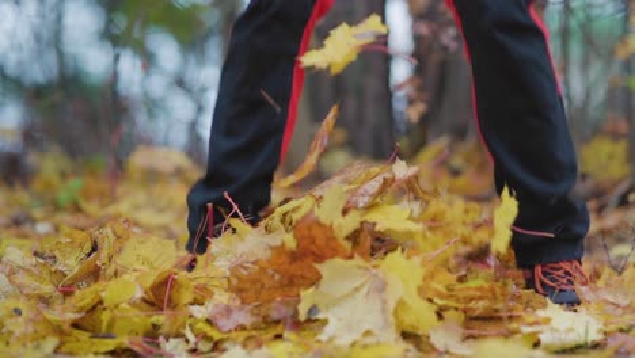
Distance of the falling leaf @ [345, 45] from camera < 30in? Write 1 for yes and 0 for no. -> 0
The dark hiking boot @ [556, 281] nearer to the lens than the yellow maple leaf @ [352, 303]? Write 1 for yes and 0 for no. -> 0
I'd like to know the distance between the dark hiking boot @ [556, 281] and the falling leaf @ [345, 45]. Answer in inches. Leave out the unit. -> 21.5
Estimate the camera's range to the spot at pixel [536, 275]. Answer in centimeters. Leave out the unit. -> 196.5
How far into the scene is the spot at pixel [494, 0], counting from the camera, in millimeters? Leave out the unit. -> 1935
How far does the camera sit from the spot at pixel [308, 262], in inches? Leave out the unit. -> 66.8
